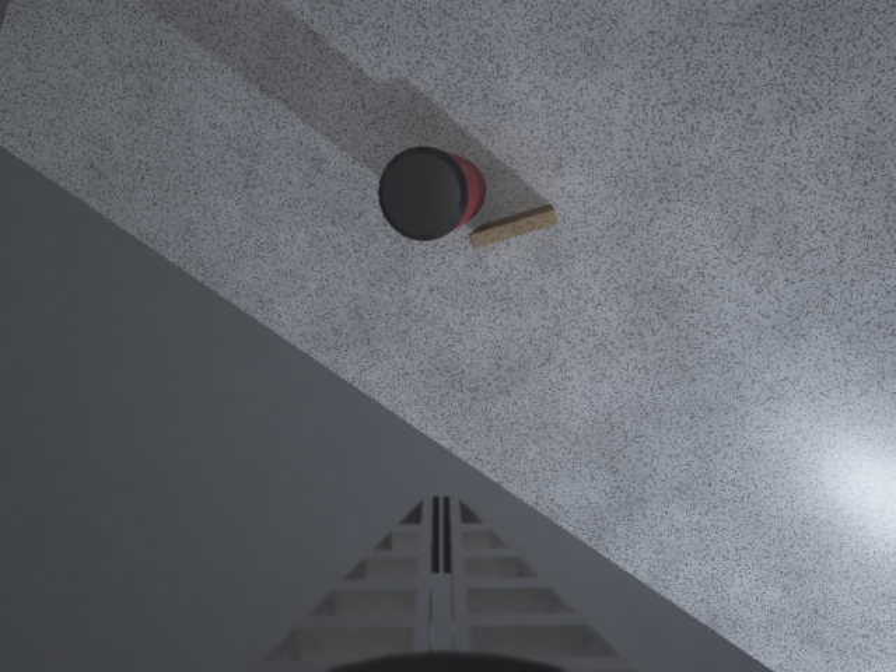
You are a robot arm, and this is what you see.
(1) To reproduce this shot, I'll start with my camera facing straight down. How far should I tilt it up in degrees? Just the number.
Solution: 19
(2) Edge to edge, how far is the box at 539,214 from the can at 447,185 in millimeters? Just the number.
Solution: 8
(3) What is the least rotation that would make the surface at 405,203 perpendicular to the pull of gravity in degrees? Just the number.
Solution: 0
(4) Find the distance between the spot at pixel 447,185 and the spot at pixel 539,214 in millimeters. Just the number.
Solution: 78
